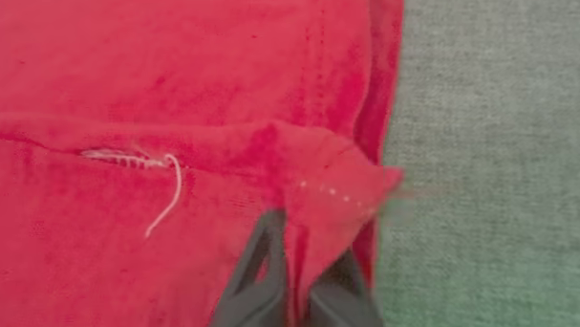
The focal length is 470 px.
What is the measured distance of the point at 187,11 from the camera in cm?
14.8

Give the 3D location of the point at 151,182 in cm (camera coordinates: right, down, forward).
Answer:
(-3.5, 0.5, 11.8)

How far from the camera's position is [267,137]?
0.363 ft

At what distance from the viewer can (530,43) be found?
0.428 ft

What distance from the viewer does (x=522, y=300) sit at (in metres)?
0.10

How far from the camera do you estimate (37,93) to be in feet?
0.46

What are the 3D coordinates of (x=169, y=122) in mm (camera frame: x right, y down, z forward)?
(-32, -11, 125)

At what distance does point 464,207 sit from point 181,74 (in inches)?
3.29

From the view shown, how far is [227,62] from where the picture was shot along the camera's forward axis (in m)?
0.13

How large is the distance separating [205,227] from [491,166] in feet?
0.23

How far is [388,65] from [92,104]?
84 mm

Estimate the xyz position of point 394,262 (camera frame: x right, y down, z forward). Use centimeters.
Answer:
(2.3, 2.2, 10.5)

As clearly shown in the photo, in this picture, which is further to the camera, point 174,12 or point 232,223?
point 174,12

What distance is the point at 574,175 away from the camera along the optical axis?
0.11 m

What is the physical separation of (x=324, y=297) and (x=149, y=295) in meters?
0.04

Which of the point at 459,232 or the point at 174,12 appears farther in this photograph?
the point at 174,12

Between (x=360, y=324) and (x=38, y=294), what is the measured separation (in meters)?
0.08

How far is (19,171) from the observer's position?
0.13m

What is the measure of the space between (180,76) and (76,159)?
0.117 feet

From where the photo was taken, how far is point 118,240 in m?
0.11
